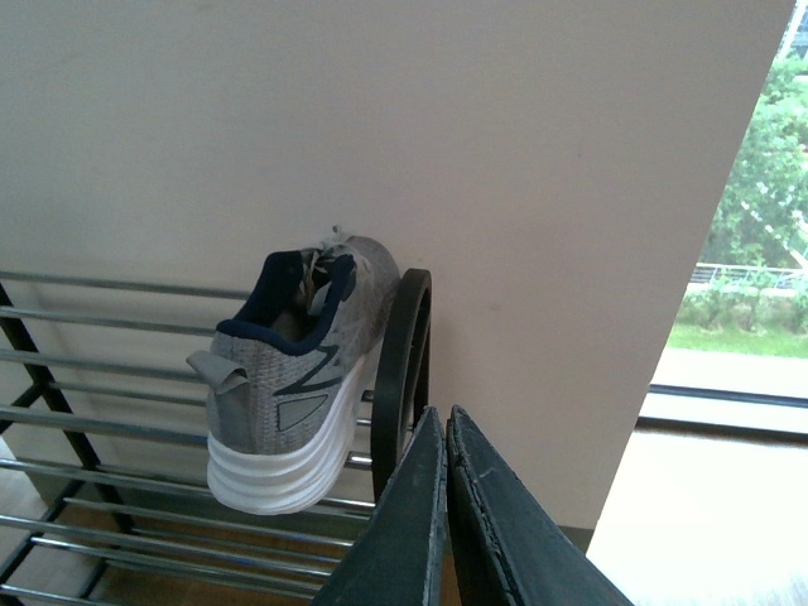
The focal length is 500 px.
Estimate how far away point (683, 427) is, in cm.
104.8
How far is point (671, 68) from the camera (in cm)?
36.6
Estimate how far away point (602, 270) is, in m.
0.461
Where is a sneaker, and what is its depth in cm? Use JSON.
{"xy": [297, 371], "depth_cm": 26.3}
